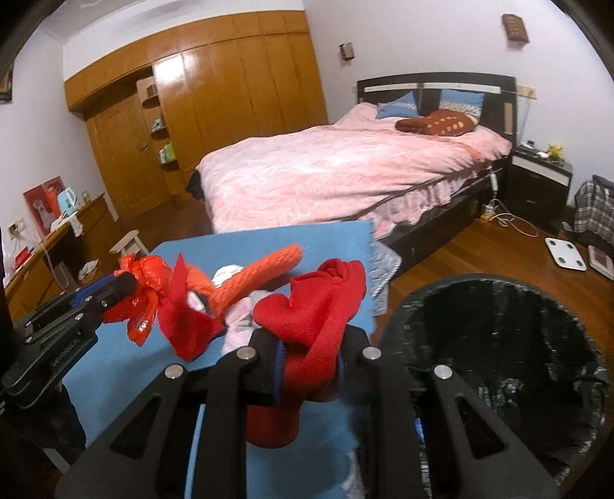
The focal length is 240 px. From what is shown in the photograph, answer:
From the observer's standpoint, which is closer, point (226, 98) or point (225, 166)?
point (225, 166)

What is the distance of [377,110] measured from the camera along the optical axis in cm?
198.9

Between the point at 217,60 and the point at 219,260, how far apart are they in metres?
3.125

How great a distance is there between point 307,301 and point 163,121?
3345mm

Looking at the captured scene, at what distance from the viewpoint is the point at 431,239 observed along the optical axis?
3.288 feet

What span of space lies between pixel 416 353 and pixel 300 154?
101.2 centimetres

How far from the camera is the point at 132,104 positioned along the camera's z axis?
2.122 metres

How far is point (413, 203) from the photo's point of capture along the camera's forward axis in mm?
865

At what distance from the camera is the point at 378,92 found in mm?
2095

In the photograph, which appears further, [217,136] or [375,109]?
[217,136]

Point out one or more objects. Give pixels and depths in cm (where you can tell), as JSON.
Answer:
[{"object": "white scale", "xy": [566, 253]}, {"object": "orange mesh sleeve", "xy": [261, 273]}, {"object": "black-lined trash bin", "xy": [499, 346], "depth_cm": 25.4}]

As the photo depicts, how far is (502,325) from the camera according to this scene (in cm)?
25.7

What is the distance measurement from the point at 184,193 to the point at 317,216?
112.71 inches

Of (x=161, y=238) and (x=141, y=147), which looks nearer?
(x=161, y=238)

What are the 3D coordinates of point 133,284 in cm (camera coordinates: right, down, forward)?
(-13.8, 2.6, 14.8)

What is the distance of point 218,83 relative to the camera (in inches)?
89.30

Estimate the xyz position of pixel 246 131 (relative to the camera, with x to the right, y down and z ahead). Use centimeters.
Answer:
(-82.6, -161.2, 278.2)

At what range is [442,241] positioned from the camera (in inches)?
42.63
